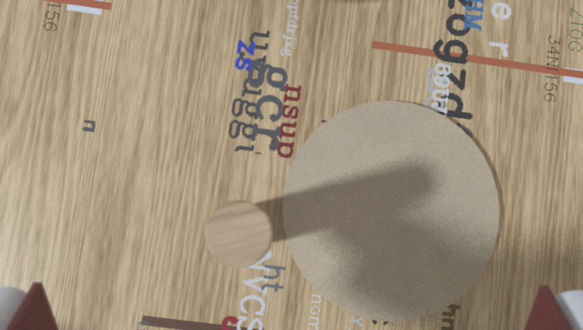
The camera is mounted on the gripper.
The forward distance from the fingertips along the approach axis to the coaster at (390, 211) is nine centimetres.
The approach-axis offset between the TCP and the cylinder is three centimetres.
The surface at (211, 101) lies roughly thirteen centimetres from the fingertips.
